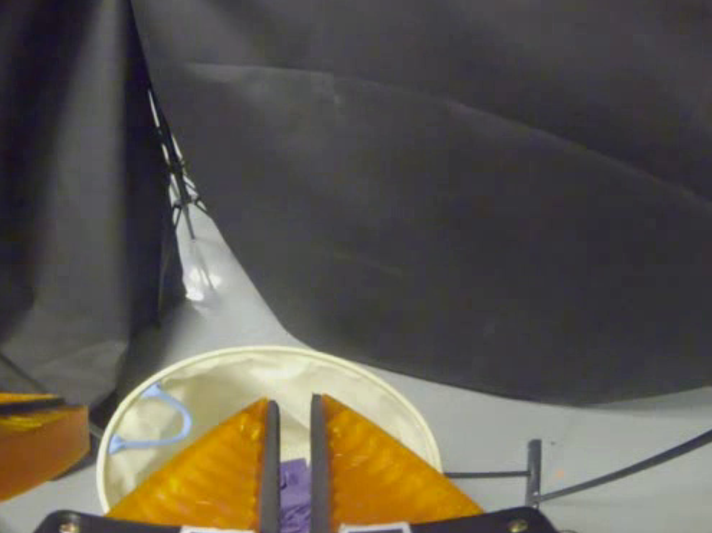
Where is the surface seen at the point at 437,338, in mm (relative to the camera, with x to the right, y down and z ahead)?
(153, 152, 831)

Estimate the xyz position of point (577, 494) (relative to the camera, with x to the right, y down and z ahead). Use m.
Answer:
(0.497, 0.572, 0.802)

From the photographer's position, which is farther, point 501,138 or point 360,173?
point 360,173

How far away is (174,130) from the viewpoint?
0.68m

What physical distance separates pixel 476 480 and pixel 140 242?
0.87m

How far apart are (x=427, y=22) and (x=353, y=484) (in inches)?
19.72

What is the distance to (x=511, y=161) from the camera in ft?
1.71

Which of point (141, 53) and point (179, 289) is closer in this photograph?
point (141, 53)

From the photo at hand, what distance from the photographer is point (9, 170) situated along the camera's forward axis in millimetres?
505

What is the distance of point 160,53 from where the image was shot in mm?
571

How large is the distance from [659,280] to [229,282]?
34.69 inches

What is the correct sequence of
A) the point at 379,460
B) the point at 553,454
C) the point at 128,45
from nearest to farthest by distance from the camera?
the point at 379,460 < the point at 128,45 < the point at 553,454

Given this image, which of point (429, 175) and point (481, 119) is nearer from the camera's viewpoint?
point (481, 119)

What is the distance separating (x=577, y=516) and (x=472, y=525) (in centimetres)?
102.1

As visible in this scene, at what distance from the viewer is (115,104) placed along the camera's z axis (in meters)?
0.57

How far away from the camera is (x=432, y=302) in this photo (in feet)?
2.49

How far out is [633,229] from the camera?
514 millimetres

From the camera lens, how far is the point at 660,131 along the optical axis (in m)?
0.41

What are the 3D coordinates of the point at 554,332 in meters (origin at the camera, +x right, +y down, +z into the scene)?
(0.331, 0.130, 0.707)

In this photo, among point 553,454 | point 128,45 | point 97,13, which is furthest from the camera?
point 553,454

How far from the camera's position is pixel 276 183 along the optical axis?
2.236 feet

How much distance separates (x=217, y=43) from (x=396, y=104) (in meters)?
0.27

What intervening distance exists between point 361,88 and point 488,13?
19.0 cm
